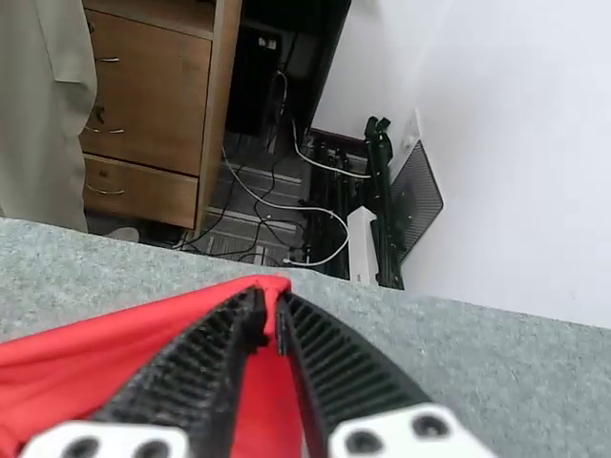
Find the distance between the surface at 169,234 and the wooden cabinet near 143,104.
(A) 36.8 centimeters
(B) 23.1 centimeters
(A) 36.8 centimeters
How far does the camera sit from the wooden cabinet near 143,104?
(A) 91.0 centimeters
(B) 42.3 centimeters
(A) 91.0 centimeters
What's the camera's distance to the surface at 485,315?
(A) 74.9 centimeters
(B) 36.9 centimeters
(B) 36.9 centimeters
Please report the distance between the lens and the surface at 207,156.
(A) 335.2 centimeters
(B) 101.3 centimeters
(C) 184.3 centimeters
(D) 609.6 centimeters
(B) 101.3 centimeters
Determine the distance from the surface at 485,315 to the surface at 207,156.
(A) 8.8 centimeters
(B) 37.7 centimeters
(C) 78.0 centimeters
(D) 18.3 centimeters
(C) 78.0 centimeters
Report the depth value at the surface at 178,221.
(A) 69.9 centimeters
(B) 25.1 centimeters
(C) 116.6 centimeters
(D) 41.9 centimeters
(C) 116.6 centimeters
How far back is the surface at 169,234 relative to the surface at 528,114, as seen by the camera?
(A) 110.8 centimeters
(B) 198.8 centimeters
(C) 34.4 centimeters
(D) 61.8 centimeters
(C) 34.4 centimeters
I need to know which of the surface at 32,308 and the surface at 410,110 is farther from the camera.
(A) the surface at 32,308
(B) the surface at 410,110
(B) the surface at 410,110
